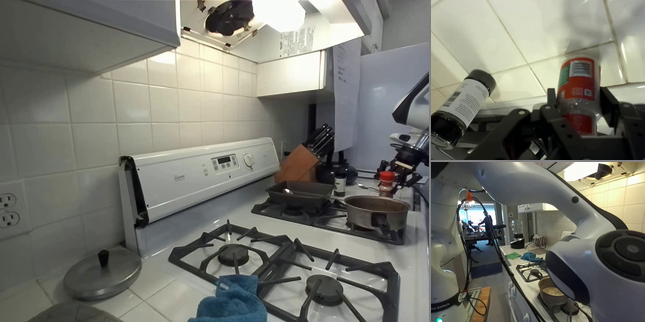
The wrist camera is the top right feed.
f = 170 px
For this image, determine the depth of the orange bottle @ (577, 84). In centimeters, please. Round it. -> Approximately 15 centimeters
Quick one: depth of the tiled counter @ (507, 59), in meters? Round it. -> Approximately 0.24 meters
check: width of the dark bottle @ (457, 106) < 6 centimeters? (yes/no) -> Yes
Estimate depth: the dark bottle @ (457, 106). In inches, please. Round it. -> Approximately 9 inches
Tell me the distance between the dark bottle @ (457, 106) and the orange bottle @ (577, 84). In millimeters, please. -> Approximately 159 millimeters
